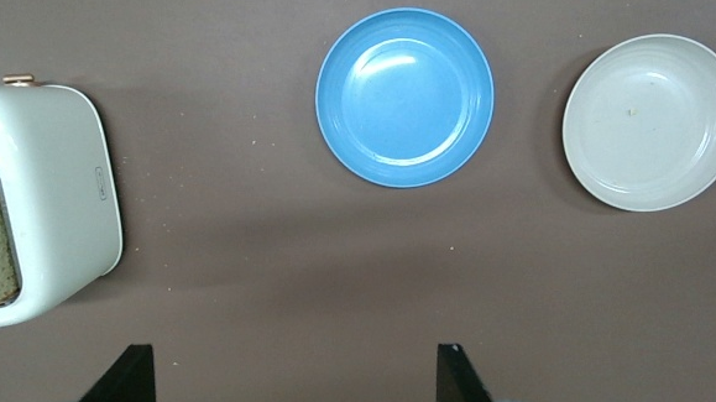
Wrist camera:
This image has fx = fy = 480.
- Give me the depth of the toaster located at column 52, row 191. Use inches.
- 17.6in
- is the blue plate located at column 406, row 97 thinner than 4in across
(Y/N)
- N
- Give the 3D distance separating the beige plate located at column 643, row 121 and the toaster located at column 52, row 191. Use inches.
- 25.0in
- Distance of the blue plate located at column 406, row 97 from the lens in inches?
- 21.7in
